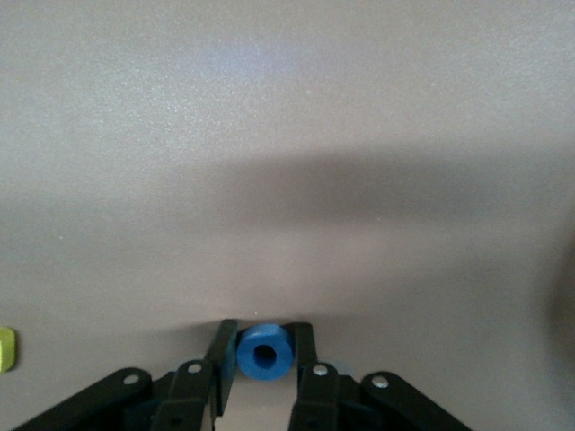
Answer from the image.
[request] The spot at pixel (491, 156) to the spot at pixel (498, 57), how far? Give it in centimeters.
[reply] 3.8 cm
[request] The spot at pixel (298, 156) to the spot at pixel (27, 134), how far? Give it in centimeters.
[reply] 11.2 cm
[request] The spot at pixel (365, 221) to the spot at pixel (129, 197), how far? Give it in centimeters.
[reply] 10.0 cm
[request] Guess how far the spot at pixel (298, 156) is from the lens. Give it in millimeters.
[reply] Roughly 141 mm.
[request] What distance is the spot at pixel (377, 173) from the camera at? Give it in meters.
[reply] Around 0.142 m.
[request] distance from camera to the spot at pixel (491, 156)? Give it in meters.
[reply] Approximately 0.140 m.
